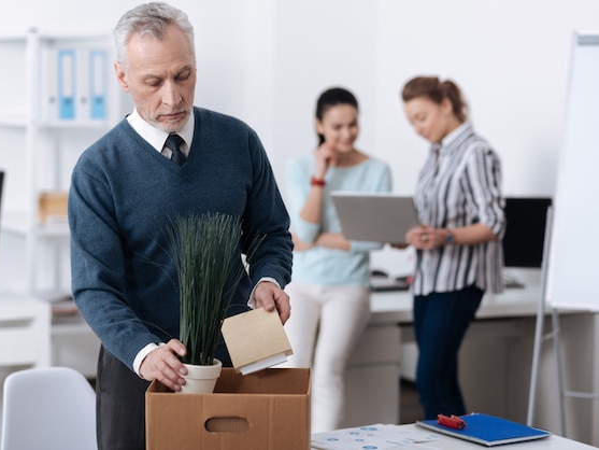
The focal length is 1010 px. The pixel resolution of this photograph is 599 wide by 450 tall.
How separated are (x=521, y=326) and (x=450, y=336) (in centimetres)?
93

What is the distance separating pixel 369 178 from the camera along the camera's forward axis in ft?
12.9

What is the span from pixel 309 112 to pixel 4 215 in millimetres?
1805

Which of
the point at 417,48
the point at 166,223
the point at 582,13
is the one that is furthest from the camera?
the point at 417,48

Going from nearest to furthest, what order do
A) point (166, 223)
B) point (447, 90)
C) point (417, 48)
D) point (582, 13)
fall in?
point (166, 223)
point (447, 90)
point (582, 13)
point (417, 48)

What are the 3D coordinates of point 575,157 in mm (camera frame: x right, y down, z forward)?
(868, -211, 3170)

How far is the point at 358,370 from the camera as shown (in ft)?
13.3

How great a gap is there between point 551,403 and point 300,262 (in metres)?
1.39

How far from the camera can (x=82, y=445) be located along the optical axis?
2.32 meters

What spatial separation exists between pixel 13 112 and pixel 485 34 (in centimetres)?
241

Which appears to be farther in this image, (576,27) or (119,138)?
(576,27)

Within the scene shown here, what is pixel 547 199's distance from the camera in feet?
14.1

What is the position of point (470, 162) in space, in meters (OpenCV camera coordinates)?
(0.62, -0.23, 3.69)

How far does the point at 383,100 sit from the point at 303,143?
595 mm

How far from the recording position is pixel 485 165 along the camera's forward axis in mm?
3677

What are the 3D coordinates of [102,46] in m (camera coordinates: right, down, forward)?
(-1.04, -0.94, 5.32)

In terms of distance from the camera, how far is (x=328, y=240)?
3.85 metres

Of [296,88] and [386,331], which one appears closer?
[386,331]

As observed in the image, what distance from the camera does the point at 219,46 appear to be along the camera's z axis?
5813mm

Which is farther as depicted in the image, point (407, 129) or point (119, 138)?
point (407, 129)

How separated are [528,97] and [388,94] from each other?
1270 mm

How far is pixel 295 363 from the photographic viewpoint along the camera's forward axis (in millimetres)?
3805

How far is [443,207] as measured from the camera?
375cm
